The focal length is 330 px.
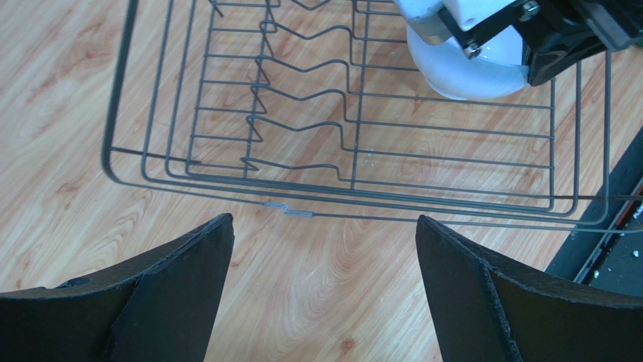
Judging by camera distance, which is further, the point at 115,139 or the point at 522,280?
the point at 115,139

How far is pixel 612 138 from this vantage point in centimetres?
33.7

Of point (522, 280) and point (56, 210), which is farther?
point (56, 210)

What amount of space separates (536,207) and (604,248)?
0.259 ft

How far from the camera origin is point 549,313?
0.060 m

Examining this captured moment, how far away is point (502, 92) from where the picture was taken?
248mm

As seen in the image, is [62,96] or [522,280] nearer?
[522,280]

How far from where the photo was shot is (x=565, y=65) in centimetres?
21.1

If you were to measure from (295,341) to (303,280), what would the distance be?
61 millimetres

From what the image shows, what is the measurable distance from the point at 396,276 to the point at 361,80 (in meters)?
0.212

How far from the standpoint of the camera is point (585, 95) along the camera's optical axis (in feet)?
1.126

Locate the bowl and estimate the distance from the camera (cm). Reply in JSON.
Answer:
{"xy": [468, 72], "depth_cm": 24.2}

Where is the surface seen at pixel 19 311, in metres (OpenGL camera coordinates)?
(-0.043, -0.018, -0.046)

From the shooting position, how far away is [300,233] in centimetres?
34.5

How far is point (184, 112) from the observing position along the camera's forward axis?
0.368m

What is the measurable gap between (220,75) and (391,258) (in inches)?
10.90

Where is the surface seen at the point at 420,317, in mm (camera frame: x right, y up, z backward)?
(95, -134, -327)

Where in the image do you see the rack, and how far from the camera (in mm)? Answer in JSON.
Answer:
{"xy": [339, 143], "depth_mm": 353}

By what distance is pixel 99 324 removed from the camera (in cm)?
6.1
